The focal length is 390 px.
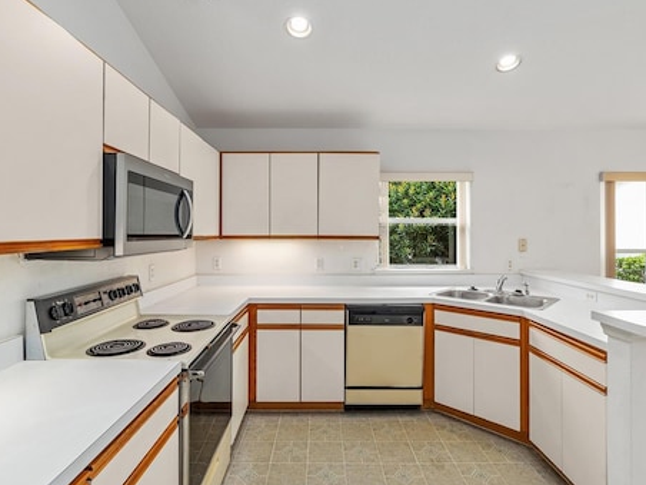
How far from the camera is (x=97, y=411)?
1.07 m

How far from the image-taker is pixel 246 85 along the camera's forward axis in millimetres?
2868

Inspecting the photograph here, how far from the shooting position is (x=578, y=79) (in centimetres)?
275

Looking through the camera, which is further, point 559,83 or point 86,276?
point 559,83

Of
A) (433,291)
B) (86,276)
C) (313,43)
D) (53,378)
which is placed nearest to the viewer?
(53,378)

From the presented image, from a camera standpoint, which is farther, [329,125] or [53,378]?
[329,125]

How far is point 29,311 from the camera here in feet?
4.95

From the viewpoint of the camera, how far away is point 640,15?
2204 millimetres

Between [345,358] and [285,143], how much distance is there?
1886 mm

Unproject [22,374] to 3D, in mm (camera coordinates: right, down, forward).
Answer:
(-1017, 442, 1349)

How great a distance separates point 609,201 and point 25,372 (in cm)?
420

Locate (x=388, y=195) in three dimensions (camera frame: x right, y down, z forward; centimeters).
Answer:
(59, -44, 355)

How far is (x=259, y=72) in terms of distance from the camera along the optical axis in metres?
2.73

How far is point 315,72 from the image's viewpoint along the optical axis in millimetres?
2726

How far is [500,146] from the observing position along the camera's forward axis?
11.3 ft

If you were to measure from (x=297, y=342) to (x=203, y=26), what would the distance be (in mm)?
2191

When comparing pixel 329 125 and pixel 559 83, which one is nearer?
pixel 559 83

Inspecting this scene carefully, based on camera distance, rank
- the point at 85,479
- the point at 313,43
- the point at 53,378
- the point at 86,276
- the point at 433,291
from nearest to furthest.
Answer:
1. the point at 85,479
2. the point at 53,378
3. the point at 86,276
4. the point at 313,43
5. the point at 433,291

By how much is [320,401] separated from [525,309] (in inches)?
61.1

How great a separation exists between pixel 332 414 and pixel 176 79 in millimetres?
2695

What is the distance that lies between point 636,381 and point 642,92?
2501mm

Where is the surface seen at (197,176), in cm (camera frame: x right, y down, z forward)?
(-84, -45, 263)

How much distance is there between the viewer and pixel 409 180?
136 inches
